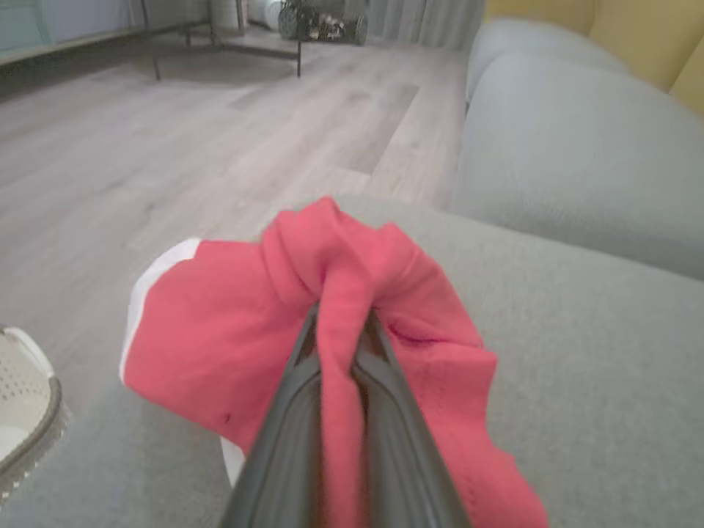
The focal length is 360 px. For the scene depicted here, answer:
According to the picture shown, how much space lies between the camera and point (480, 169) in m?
0.64

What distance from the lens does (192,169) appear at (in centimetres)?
111.5

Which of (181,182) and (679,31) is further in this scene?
(679,31)

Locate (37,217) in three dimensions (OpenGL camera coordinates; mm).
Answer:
(-791, 119, -856)

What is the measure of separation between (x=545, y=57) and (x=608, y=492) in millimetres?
1337

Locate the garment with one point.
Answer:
(340, 309)

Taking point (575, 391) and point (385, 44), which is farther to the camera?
point (385, 44)

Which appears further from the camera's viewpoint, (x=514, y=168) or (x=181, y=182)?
(x=181, y=182)

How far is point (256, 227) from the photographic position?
36.58 inches

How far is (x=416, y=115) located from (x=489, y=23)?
0.85 meters

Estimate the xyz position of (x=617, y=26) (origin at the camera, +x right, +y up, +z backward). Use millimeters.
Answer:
(1263, 1133, -1719)

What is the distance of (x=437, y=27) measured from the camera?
3099mm

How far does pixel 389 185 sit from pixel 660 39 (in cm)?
116.4

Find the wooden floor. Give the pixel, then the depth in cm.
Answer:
(53,182), 97.5 cm

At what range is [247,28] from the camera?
2.92m

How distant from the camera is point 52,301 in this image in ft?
2.21

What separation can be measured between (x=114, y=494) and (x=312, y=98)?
180.9 cm

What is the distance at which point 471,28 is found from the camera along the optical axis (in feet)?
9.97

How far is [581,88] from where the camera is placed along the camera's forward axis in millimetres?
880
